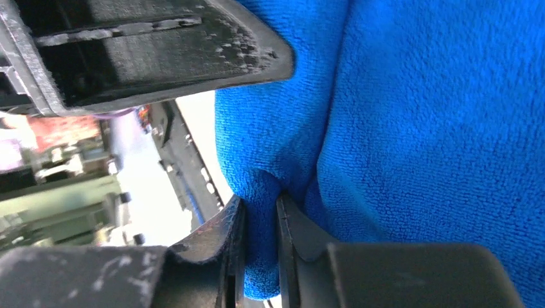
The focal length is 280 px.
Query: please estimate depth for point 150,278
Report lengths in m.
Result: approx. 0.038 metres
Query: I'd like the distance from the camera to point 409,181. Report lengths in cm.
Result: approx. 10.2 centimetres
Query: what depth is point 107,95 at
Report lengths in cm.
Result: approx. 10.1 centimetres
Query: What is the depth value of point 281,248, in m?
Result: approx. 0.103 metres
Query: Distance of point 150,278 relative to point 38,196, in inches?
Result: approx. 177.4 inches
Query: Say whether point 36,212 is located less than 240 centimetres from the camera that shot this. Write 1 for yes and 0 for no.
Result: 0
